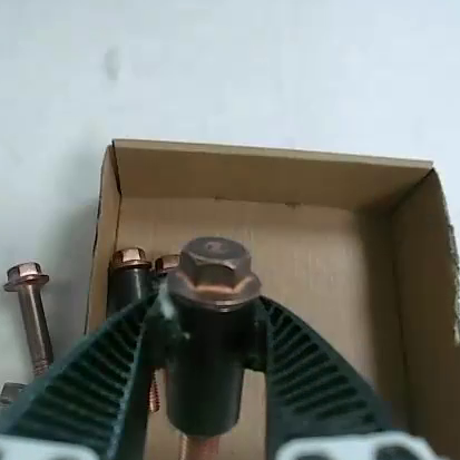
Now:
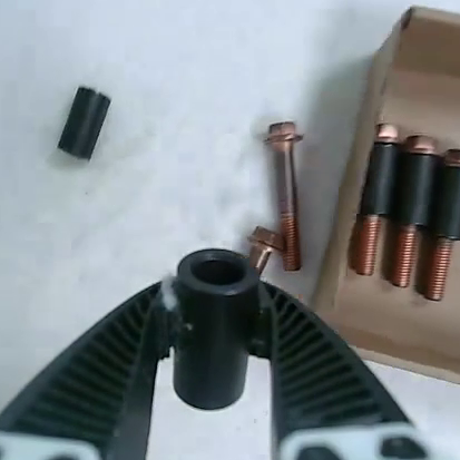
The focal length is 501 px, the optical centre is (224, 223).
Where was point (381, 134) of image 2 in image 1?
[125, 258]
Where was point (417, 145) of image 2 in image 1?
[164, 265]
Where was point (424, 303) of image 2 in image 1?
hidden
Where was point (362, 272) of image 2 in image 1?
hidden
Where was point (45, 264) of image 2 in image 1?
out of view
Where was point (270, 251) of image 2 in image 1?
hidden
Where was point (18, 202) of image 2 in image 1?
out of view
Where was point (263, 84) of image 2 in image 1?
[4, 232]
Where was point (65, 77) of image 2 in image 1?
out of view
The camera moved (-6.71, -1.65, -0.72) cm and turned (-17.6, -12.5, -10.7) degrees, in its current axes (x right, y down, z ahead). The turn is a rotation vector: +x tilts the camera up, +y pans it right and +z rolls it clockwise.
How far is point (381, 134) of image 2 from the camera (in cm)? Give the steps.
In image 1: (125, 258)
Lens distortion: small
Corrected for the turn = (125, 258) rotated by (17.6, 12.5, 10.7) degrees = (244, 94)
Disparity in x = 244 − 381 = -137 px
Pixels from centre = 244 − 224 = 20 px
Depth = (focal length × move right − pixels from centre × move ahead) / disparity = (501 × (-6.71) − 20 × (-0.72)) / (-137) = (-3361.71 − (-14.4)) / (-137) = -3347.31 / (-137) = 24.4 cm
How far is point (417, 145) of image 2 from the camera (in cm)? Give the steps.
In image 1: (164, 265)
Lens distortion: small
Corrected for the turn = (164, 265) rotated by (17.6, 12.5, 10.7) degrees = (282, 108)
Disparity in x = 282 − 417 = -135 px
Pixels from centre = 282 − 224 = 58 px
Depth = (focal length × move right − pixels from centre × move ahead) / disparity = (501 × (-6.71) − 58 × (-0.72)) / (-135) = (-3361.71 − (-41.76)) / (-135) = -3319.95 / (-135) = 24.6 cm
